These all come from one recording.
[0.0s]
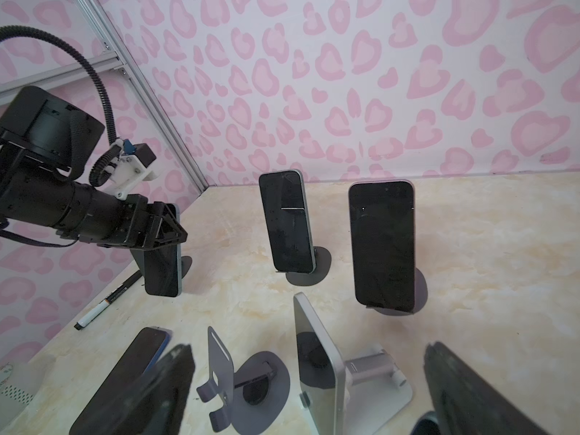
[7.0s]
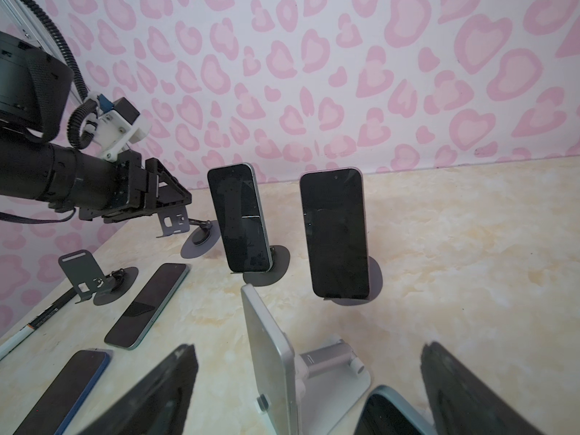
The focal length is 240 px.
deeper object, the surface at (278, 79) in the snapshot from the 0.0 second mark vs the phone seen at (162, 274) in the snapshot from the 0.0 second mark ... the surface at (278, 79) in the snapshot from the 0.0 second mark
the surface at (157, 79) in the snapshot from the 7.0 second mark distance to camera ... 602 mm
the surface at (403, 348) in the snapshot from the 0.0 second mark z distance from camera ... 278 mm
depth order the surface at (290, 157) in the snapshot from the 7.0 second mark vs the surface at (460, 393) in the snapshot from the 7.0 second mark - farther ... the surface at (290, 157) in the snapshot from the 7.0 second mark
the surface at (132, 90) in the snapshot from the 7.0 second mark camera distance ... 646 mm
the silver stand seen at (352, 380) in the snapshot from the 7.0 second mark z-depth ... 253 mm
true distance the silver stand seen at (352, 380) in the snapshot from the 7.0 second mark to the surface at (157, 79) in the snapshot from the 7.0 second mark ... 695 mm
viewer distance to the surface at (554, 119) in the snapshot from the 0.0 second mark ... 363 mm
